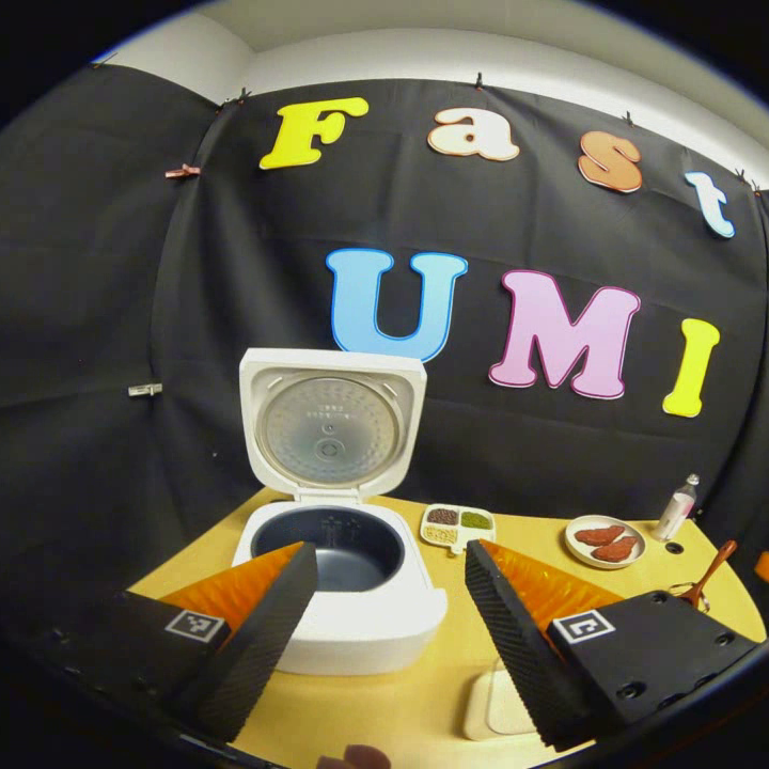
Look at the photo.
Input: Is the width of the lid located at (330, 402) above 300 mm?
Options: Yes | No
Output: No
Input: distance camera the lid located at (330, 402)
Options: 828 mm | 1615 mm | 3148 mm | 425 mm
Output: 425 mm
